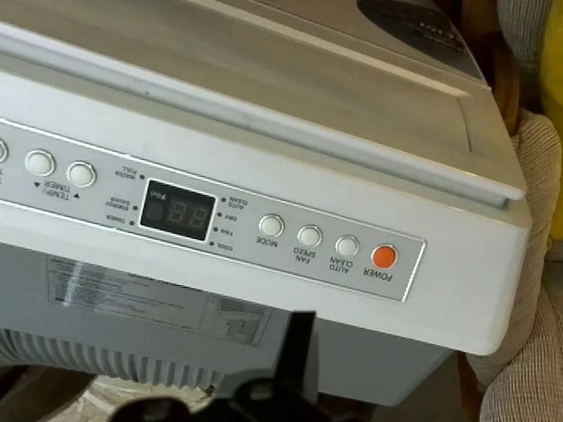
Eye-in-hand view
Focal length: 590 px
The physical width of the display at (178, 213) comes out to 4 cm.
The single orange button at (384, 257) sits 40 cm from the camera.
The photo places the control panel at (95, 207) at a depth of 36 cm.
Of the label at (160, 299) and the display at (178, 213), the one in front from the camera's view is the display.
